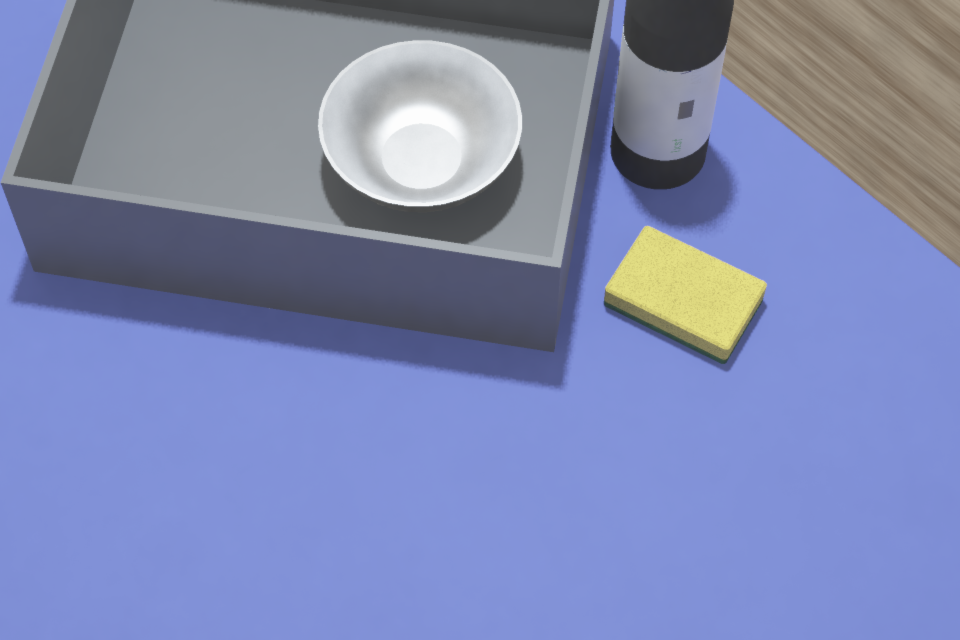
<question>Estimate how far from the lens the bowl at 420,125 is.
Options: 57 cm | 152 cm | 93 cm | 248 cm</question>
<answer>152 cm</answer>
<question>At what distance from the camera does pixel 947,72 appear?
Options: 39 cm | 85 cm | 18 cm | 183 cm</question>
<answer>183 cm</answer>
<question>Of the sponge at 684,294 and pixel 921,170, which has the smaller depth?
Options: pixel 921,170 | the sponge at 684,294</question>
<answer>the sponge at 684,294</answer>
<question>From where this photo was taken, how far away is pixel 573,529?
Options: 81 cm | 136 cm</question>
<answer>136 cm</answer>
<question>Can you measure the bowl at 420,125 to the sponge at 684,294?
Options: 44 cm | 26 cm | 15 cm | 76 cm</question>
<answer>26 cm</answer>
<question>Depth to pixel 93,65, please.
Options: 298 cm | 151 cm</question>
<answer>151 cm</answer>
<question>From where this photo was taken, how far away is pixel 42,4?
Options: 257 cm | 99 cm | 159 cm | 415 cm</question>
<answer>159 cm</answer>
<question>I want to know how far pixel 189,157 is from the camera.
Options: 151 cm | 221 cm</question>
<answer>151 cm</answer>
